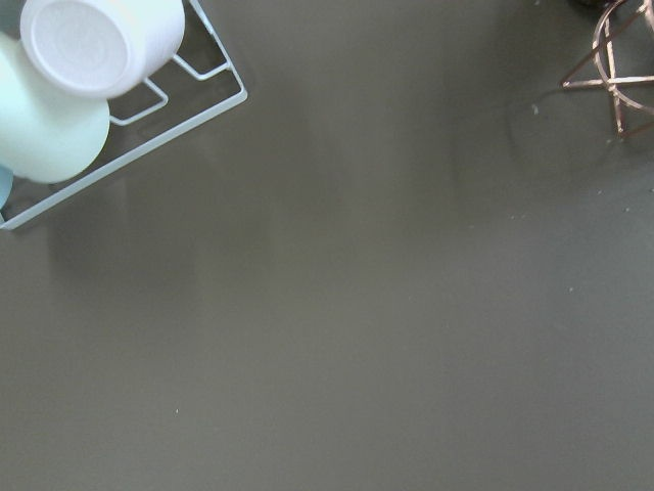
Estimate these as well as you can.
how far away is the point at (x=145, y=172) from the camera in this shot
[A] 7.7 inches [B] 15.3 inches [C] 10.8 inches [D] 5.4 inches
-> B
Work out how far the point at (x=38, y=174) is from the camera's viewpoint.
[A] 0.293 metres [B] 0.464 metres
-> A
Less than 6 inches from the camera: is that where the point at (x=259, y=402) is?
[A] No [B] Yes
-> A
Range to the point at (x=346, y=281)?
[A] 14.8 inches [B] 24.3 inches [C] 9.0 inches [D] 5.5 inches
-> A
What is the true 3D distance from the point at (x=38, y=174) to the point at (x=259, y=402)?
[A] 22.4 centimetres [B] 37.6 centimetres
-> A
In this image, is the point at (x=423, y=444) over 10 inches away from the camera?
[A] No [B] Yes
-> B
